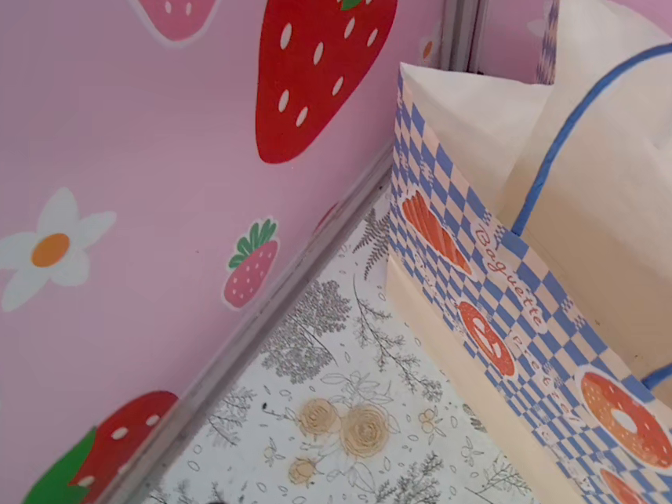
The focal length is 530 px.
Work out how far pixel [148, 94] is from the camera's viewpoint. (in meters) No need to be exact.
0.30 m

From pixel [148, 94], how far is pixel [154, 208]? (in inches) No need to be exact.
3 in

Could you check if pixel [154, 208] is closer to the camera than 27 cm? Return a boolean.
False

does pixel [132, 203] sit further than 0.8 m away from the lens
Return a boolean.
False

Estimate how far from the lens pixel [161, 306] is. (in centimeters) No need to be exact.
41 cm

